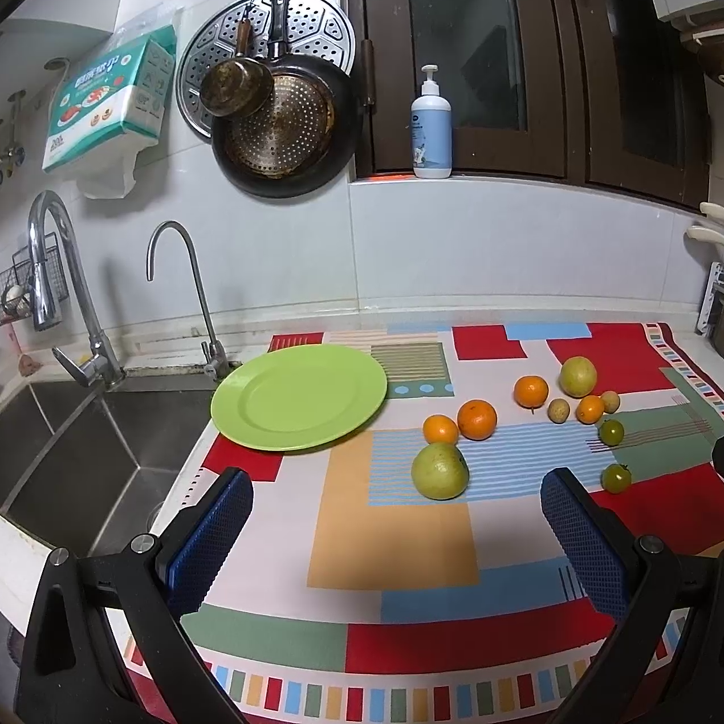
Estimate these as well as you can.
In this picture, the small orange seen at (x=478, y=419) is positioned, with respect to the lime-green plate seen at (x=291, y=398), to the right.
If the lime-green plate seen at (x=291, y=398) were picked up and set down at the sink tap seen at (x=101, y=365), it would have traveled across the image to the left.
